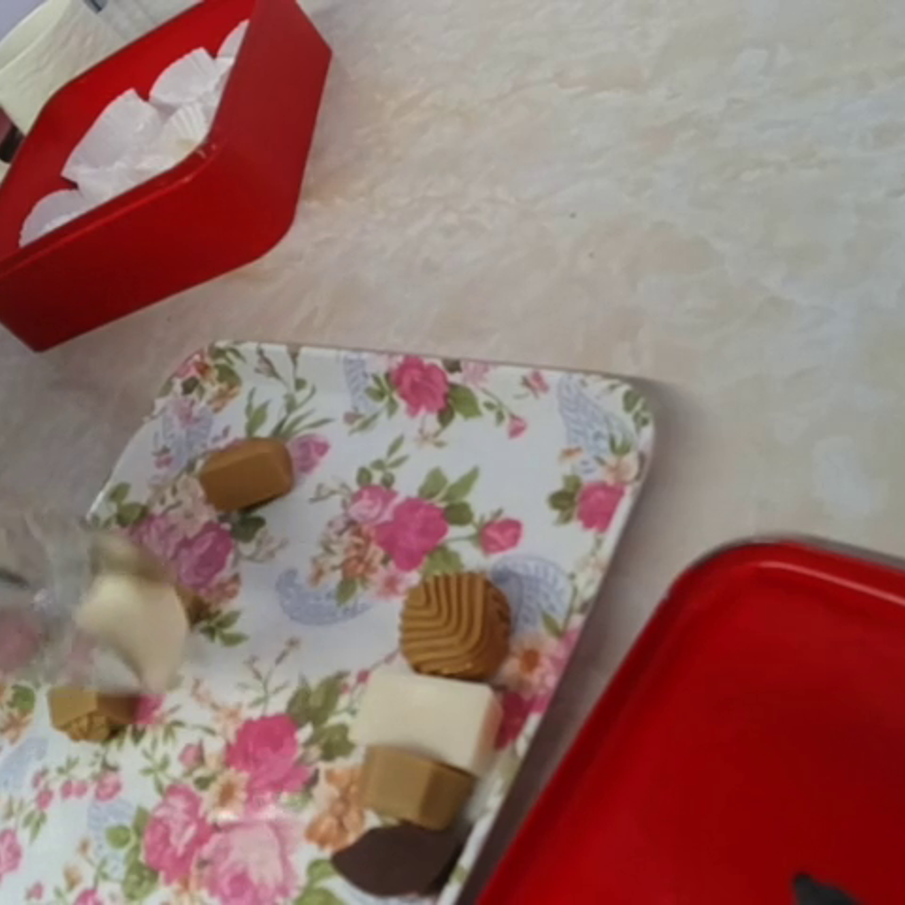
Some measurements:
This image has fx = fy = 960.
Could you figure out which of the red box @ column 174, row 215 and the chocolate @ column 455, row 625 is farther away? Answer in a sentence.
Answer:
That's the red box.
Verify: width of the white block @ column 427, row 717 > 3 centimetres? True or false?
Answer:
false
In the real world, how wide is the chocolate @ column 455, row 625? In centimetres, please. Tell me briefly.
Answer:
Best guess: 2.8 centimetres.
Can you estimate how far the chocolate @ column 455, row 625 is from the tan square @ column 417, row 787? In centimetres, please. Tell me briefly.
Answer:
Approximately 4.3 centimetres.
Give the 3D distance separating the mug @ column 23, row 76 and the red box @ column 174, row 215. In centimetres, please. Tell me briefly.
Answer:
Roughly 26.8 centimetres in a straight line.
